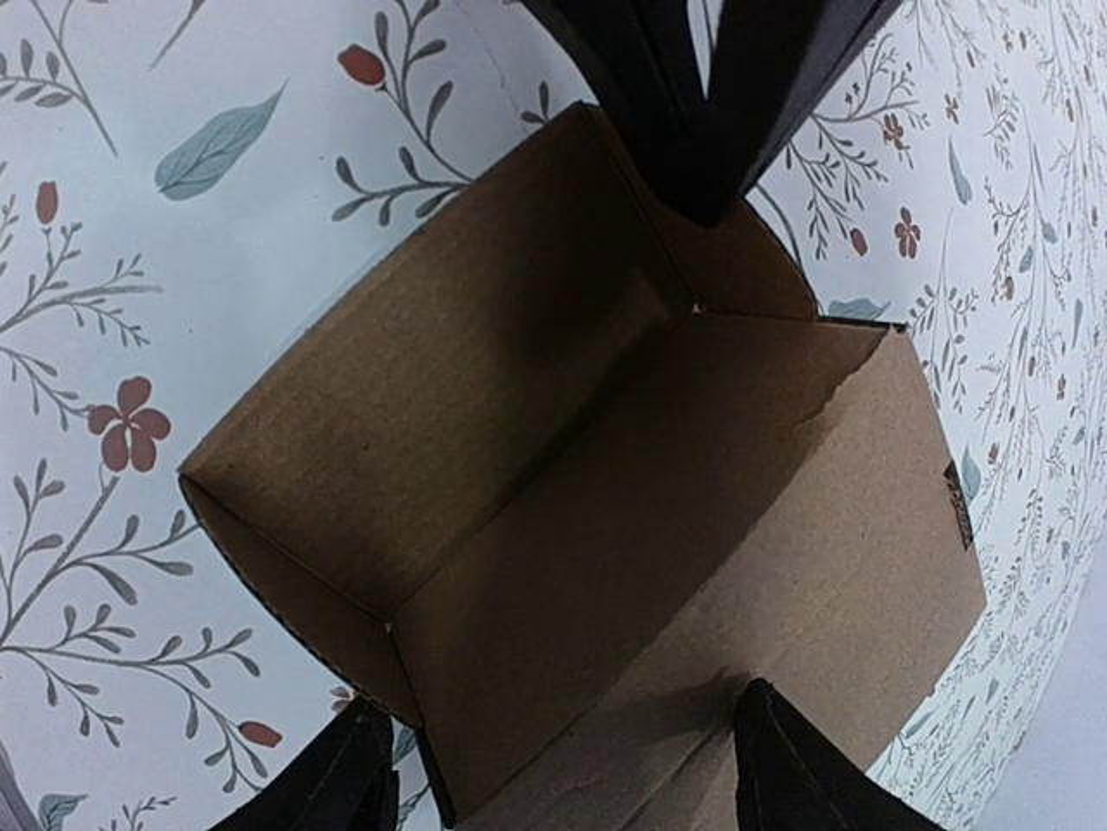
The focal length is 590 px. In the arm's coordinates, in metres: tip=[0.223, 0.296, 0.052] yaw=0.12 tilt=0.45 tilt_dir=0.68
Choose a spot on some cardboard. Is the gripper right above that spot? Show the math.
Cardboard: at (571, 483)
Going straight down, the gripper lands at: (563, 716)
Error right in the picture ~ 0.015 m
Error up in the picture ~ 0.031 m
Picture right, in the arm's axes = (cos(yaw), sin(yaw)) = (cos(0.12), sin(0.12)) = (0.993, 0.120)
Picture up, in the arm's axes = (-sin(yaw), cos(yaw)) = (-0.120, 0.993)
Move = error right * picture right + error up * picture up = 0.015 * (0.993, 0.120) + 0.031 * (-0.120, 0.993) = (0.011, 0.033) m
New position = tip + move = (0.223, 0.296) + (0.011, 0.033) = (0.234, 0.329) m
Distance to move = sqrt(0.011**2 + 0.033**2) = 0.035 m
Lined up (within 0.02 m)? 0.035 >= 0.02, so no
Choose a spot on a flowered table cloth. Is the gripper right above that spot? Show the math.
Flowered table cloth: at (213, 160)
Going straight down, the gripper lands at: (563, 716)
Error right in the picture ~ -0.052 m
Error up in the picture ~ 0.101 m
Picture right, in the arm's axes = (cos(yaw), sin(yaw)) = (cos(0.12), sin(0.12)) = (0.993, 0.120)
Picture up, in the arm's axes = (-sin(yaw), cos(yaw)) = (-0.120, 0.993)
Move = error right * picture right + error up * picture up = -0.052 * (0.993, 0.120) + 0.101 * (-0.120, 0.993) = (-0.064, 0.094) m
New position = tip + move = (0.223, 0.296) + (-0.064, 0.094) = (0.159, 0.390) m
Distance to move = sqrt((-0.064)**2 + 0.094**2) = 0.114 m
Lined up (within 0.02 m)? 0.114 >= 0.02, so no
